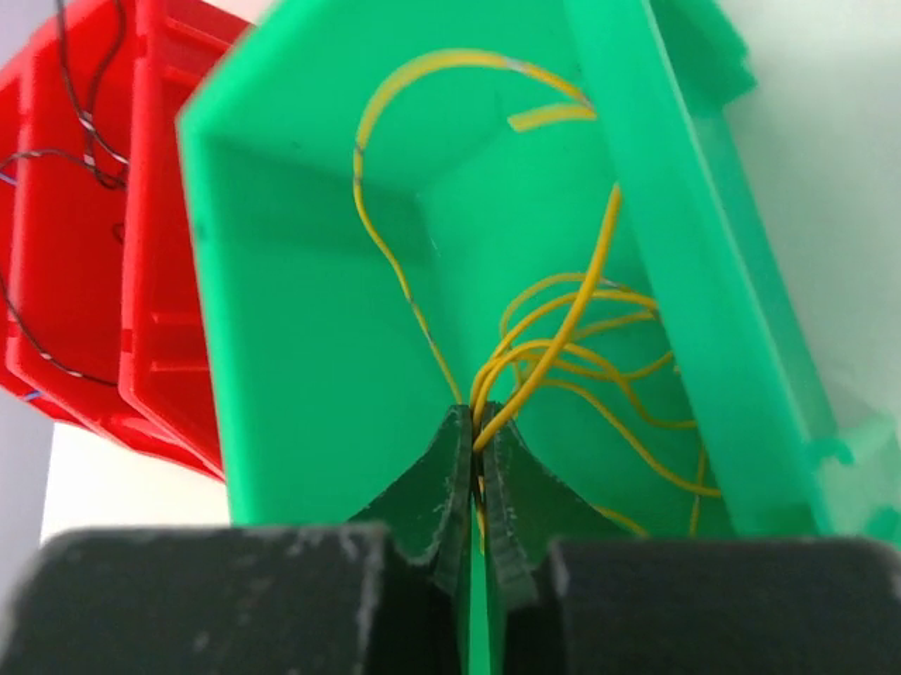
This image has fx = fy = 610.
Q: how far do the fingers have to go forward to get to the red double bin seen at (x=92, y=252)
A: 11.9 centimetres
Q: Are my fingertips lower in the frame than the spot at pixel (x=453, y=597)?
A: No
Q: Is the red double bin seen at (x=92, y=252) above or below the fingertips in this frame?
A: Above
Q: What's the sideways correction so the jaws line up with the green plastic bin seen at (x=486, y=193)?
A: 0.5 centimetres right
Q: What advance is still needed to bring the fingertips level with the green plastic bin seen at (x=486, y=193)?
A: 7.9 centimetres
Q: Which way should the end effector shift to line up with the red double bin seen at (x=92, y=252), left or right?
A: Left
